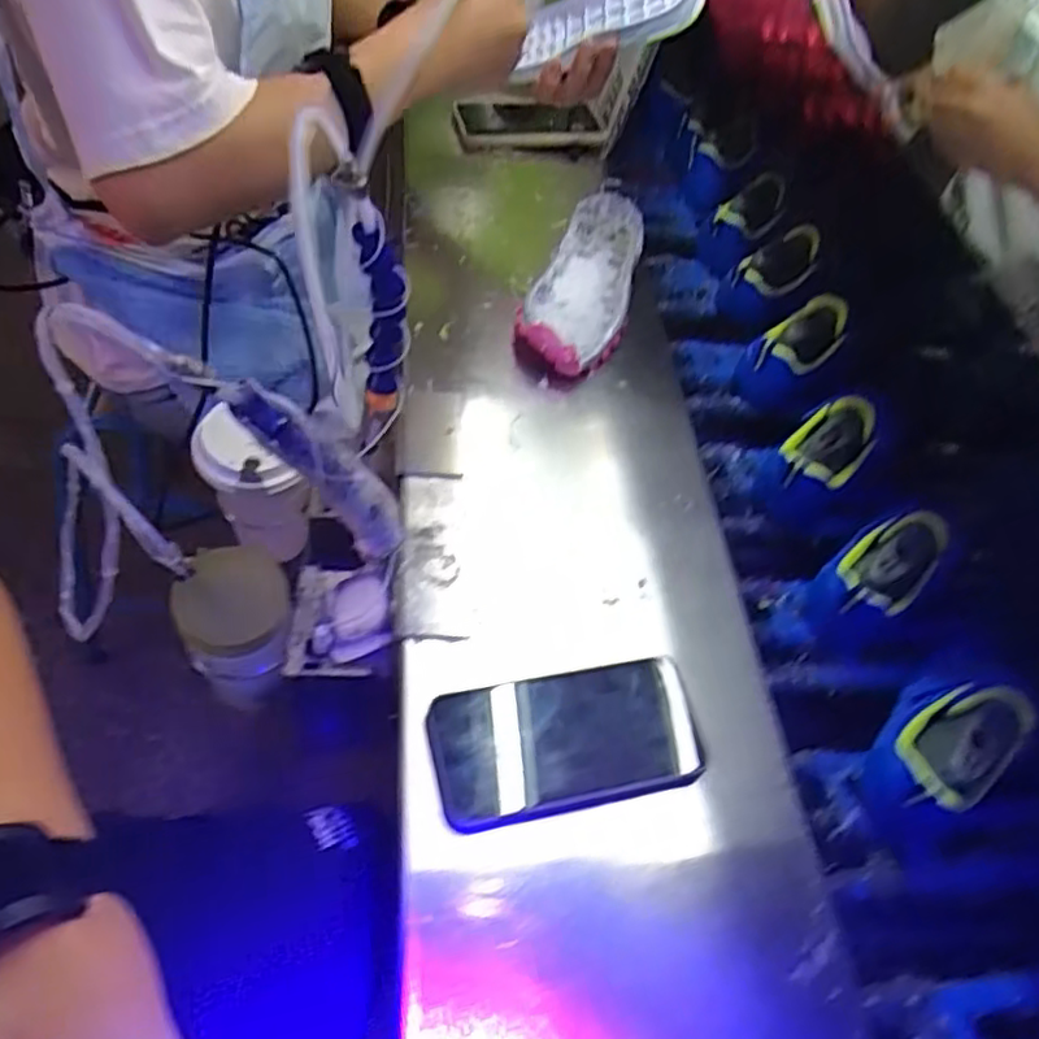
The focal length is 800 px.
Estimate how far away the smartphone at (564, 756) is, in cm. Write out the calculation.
Edges: (434, 770), (690, 712)
Actual span across the line of sight ≈ 15.7 cm
Span in the image = √((690 - 434)² + (770 - 712)²) = 262 px
Distance = focal length · actual span / span in the image = 800 · 15.7 / 262 = 47.9 cm
